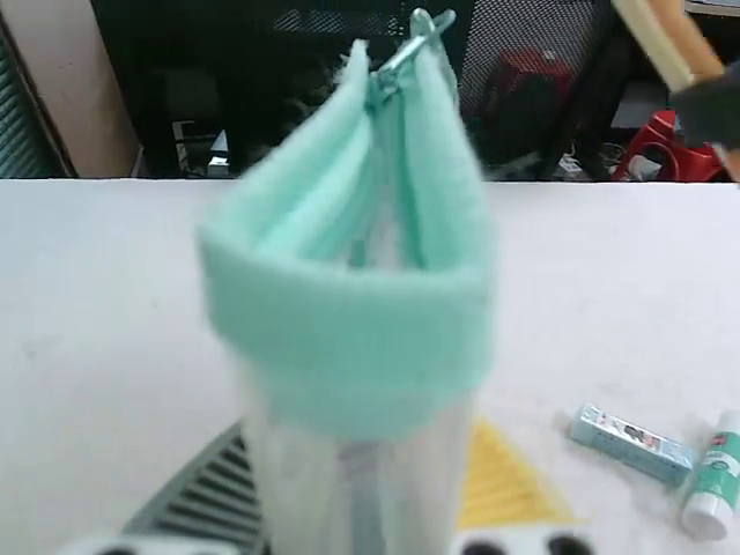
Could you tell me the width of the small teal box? Around 2.1 cm.
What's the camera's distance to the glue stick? Around 25.5 cm.
